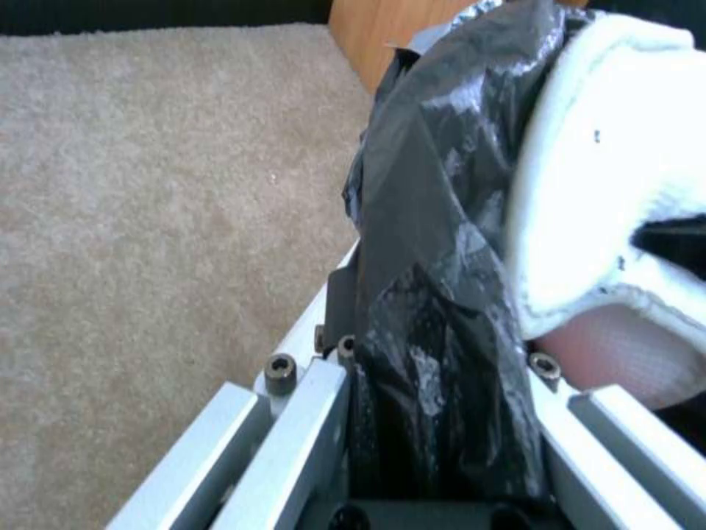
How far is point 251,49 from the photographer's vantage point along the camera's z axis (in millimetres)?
665

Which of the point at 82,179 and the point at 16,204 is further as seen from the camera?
the point at 82,179

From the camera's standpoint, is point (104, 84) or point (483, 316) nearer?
point (483, 316)

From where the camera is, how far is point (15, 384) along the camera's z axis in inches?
13.02

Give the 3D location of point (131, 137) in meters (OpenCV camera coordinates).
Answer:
(-0.307, -0.133, 0.494)

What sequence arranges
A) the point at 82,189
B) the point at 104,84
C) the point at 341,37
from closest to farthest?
the point at 82,189, the point at 104,84, the point at 341,37

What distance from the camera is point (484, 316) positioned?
75 millimetres

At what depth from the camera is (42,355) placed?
13.70 inches

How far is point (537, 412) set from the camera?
0.074m

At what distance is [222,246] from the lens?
47.2cm

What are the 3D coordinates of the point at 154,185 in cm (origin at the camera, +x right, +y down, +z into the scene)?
(-26.3, -7.9, 47.4)

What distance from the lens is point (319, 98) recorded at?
0.676 meters

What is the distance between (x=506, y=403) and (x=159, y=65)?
0.656m

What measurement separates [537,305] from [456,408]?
58mm

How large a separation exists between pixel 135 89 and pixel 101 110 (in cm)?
5.7

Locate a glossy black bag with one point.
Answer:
[434, 221]

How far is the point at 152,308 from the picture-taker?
406mm

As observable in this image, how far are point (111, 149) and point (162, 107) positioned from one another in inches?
3.71
